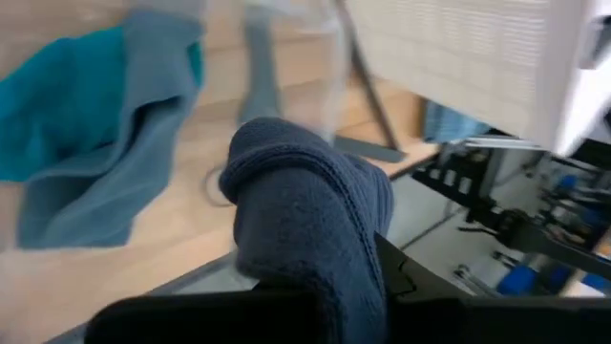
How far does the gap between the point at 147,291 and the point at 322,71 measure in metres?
0.303

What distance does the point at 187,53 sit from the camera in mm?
233

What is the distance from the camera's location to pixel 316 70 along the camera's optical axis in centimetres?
33.7

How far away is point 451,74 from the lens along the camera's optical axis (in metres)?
0.261

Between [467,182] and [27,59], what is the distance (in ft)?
2.822

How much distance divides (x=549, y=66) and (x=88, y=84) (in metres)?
0.294

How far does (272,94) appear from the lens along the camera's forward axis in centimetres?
31.5

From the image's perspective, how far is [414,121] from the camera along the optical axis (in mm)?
491

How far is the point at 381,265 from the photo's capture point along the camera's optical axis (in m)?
0.070

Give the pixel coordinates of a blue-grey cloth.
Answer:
(305, 220)

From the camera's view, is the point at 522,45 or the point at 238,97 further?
the point at 238,97

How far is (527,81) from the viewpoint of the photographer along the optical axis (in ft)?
0.679

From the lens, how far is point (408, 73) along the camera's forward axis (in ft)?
1.015

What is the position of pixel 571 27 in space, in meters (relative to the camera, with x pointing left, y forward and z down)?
(-0.140, 0.163, -0.079)

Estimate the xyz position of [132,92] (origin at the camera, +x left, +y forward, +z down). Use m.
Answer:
(0.114, 0.200, -0.054)

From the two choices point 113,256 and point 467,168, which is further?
point 467,168

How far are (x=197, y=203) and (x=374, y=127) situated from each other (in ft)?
0.853

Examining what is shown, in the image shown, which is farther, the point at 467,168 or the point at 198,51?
the point at 467,168
